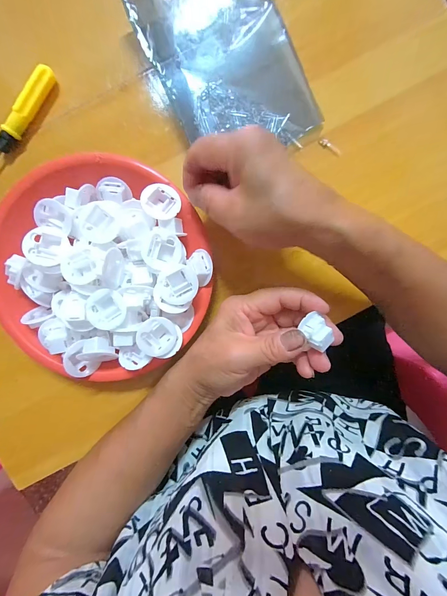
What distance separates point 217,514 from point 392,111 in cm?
37.6

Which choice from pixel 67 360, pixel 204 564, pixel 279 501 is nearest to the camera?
pixel 204 564

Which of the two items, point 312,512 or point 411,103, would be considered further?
point 411,103

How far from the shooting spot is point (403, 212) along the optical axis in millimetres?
274

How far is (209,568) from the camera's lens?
0.541 ft

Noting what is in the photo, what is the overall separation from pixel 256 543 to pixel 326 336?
0.140 metres

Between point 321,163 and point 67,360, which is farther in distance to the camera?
point 321,163

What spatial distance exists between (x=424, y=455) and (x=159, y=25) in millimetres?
390

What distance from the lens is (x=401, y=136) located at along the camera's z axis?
271 millimetres

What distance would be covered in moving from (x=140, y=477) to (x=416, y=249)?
281 millimetres

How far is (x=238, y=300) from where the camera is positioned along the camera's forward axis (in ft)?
0.746

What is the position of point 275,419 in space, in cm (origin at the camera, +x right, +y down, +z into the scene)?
(4.7, 11.1, 25.4)

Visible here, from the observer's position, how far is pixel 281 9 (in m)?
0.262

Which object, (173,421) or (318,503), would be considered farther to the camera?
(173,421)

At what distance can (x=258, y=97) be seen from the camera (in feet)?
0.850

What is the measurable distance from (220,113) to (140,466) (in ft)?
1.071

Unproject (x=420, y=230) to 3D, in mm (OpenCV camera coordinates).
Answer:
(196, -67, 277)

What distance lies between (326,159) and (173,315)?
21.2 cm

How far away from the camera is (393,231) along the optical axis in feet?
0.580

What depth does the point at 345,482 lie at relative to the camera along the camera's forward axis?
0.600 ft

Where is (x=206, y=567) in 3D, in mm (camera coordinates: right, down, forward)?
(-10, 160, 164)

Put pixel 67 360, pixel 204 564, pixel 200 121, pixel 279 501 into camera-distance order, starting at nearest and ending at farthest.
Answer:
pixel 204 564
pixel 279 501
pixel 67 360
pixel 200 121

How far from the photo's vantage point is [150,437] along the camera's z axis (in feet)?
0.782
